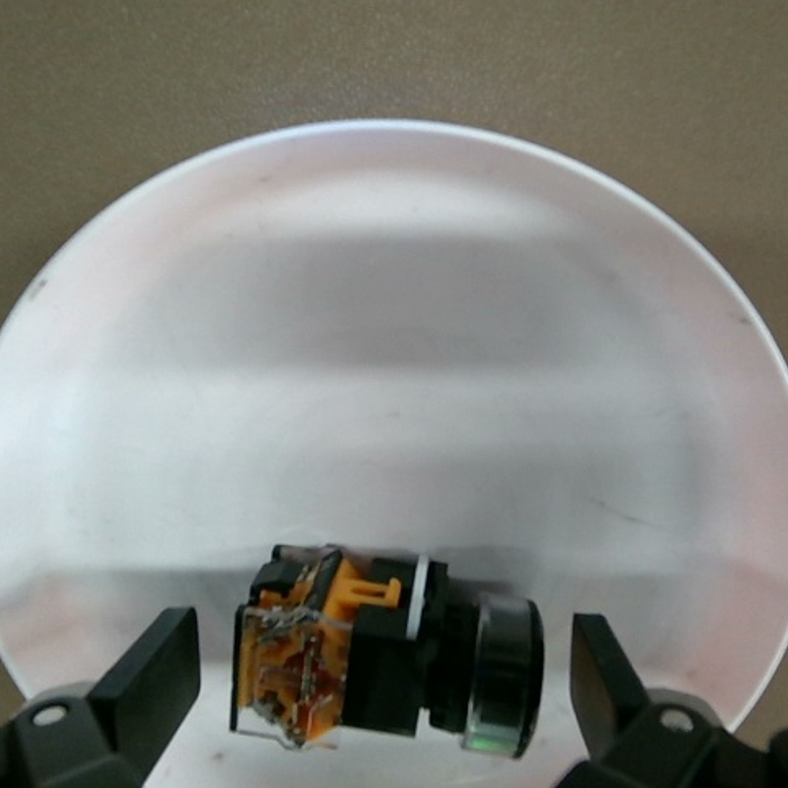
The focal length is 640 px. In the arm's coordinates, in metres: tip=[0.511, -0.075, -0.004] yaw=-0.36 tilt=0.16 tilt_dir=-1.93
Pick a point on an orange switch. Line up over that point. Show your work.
Orange switch: pixel (378, 649)
Spot straight below the gripper: (390, 627)
Gap right in the picture ≈ -0.001 m
Gap up in the picture ≈ 0.015 m (as if seen from straight overhead; perspective puts the point's pixel below the landing spot)
Picture right, in the arm's axes = (cos(yaw), sin(yaw)) = (cos(-0.36), sin(-0.36)) = (0.936, -0.352)
Picture up, in the arm's axes = (-sin(yaw), cos(yaw)) = (0.352, 0.936)
Move = gap right × picture right + gap up × picture up = -0.001 × (0.936, -0.352) + 0.015 × (0.352, 0.936) = (0.004, 0.014) m
New position = tip + move = (0.511, -0.075) + (0.004, 0.014) = (0.515, -0.061) m
Distance to move = √(0.004² + 0.014²) = 0.015 m
Already lined up (within 0.02 m)? 0.015 < 0.02, so yes
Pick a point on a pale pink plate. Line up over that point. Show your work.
Pale pink plate: pixel (394, 329)
Spot straight below the gripper: (390, 627)
Gap right in the picture ≈ 0.004 m
Gap up in the picture ≈ 0.078 m
Picture right, in the arm's axes = (cos(yaw), sin(yaw)) = (cos(-0.36), sin(-0.36)) = (0.936, -0.352)
Picture up, in the arm's axes = (-sin(yaw), cos(yaw)) = (0.352, 0.936)
Move = gap right × picture right + gap up × picture up = 0.004 × (0.936, -0.352) + 0.078 × (0.352, 0.936) = (0.031, 0.072) m
New position = tip + move = (0.511, -0.075) + (0.031, 0.072) = (0.542, -0.003) m
Distance to move = √(0.031² + 0.072²) = 0.078 m
Already lined up (within 0.02 m)? 0.078 ≥ 0.02, so no
